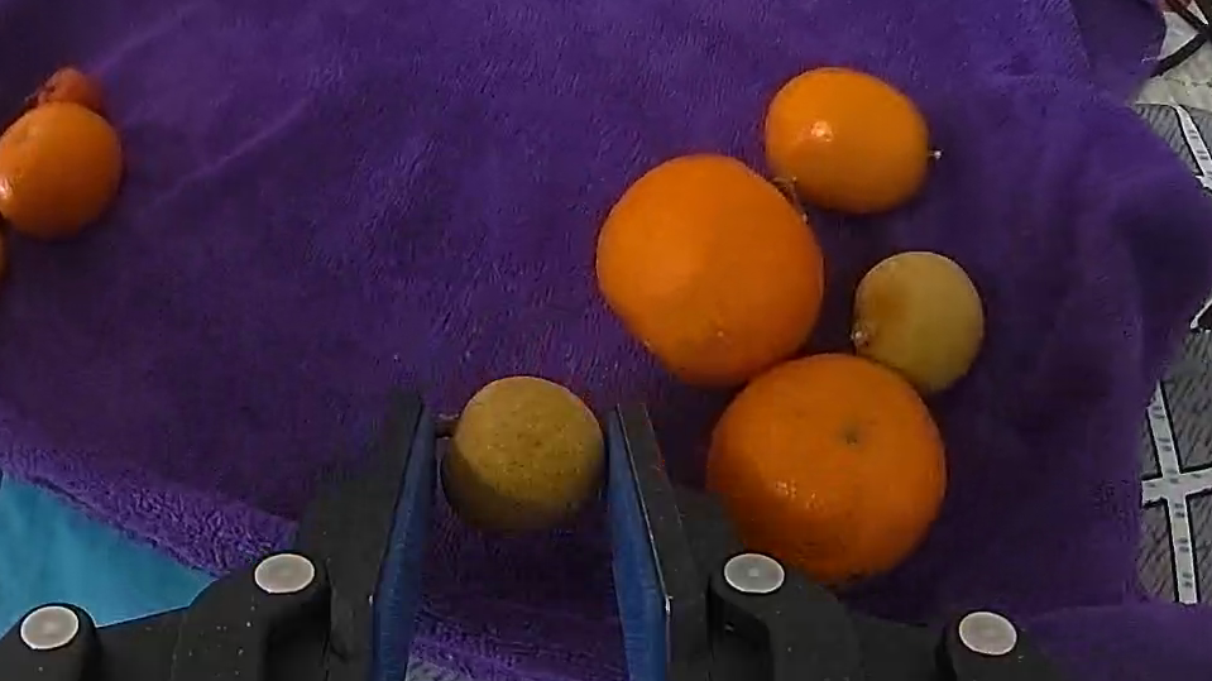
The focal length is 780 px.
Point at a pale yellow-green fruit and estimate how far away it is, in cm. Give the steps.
Pixel: (520, 465)
Endpoints: (446, 454), (603, 454)
Apparent size = 603 − 446 = 157 px
True size ≈ 2.3 cm
Depth = focal length × true size / apparent size = 780 × 2.3 / 157 = 11.4 cm
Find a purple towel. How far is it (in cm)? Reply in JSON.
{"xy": [387, 77], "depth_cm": 20.8}
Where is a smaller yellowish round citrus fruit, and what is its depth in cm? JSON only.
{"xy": [920, 324], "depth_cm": 12.5}
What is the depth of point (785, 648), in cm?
6.5
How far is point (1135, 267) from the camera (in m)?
0.111
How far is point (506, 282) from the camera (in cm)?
16.7
